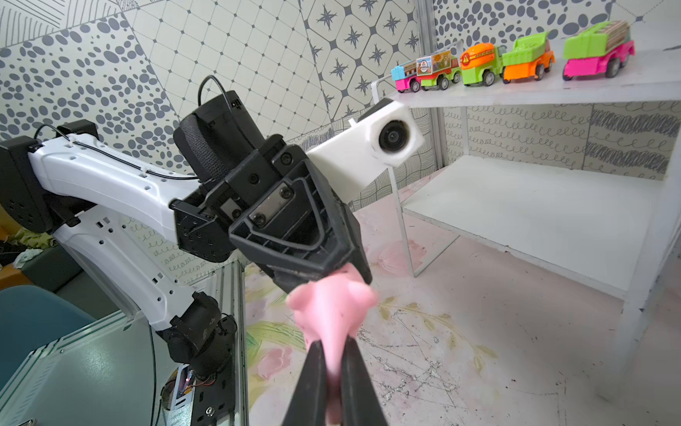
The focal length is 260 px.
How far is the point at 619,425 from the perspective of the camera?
30.4cm

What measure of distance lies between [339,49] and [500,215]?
537 millimetres

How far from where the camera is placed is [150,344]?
59.0 centimetres

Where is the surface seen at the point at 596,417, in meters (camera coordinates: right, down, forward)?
(0.290, 0.216, 0.313)

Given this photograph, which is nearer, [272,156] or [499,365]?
[272,156]

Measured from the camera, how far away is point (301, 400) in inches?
2.67

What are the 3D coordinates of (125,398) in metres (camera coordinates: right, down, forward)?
(-0.418, 0.335, 0.494)

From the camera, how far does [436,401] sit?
365 mm

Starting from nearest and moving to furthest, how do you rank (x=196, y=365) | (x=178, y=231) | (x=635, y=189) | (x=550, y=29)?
(x=178, y=231) → (x=635, y=189) → (x=196, y=365) → (x=550, y=29)

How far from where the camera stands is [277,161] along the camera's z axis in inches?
6.26

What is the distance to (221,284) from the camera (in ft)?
2.302

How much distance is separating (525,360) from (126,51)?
0.863m

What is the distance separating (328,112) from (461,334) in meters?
0.567

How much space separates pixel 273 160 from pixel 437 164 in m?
0.850

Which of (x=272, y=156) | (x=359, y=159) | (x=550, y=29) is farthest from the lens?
(x=550, y=29)

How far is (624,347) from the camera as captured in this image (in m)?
0.271

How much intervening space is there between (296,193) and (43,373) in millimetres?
913

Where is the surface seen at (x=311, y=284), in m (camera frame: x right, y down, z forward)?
(-0.011, 0.025, 0.097)

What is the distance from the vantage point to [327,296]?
9.3 centimetres

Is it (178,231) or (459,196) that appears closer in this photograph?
(178,231)

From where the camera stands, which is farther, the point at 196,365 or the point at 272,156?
the point at 196,365

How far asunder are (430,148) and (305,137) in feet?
1.423

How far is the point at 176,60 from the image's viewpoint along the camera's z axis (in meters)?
0.539
